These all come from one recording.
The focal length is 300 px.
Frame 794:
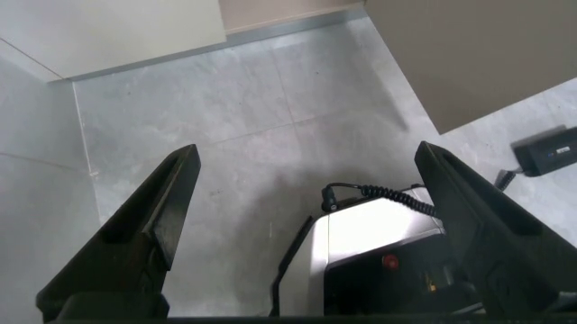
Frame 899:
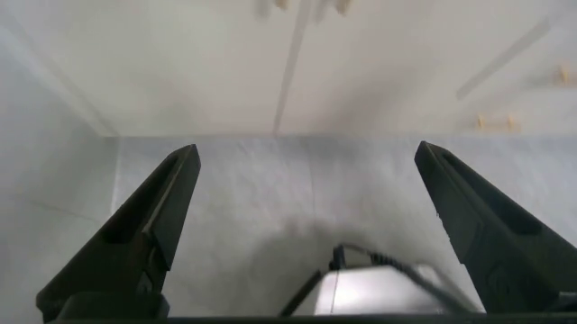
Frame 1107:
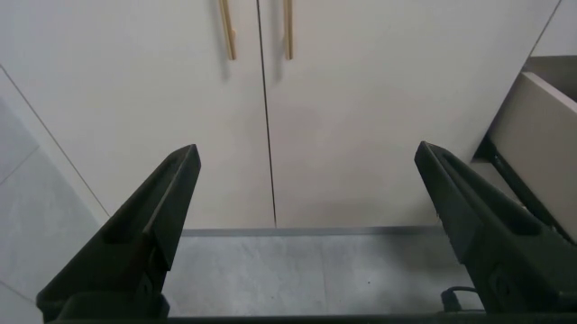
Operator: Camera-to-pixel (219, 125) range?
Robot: 50.6 cm
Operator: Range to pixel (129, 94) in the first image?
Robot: 80.4 cm
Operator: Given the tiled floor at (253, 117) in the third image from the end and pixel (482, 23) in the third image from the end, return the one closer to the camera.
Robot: Pixel (482, 23) in the third image from the end
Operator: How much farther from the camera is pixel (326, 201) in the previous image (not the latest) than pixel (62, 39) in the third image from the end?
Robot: 31.1 cm
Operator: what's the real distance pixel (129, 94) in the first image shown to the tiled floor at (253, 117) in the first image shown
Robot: 34.4 cm
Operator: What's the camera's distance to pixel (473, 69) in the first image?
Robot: 59.2 cm
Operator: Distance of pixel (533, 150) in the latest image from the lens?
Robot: 47.4 cm
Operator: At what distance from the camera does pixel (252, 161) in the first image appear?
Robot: 80.0 cm
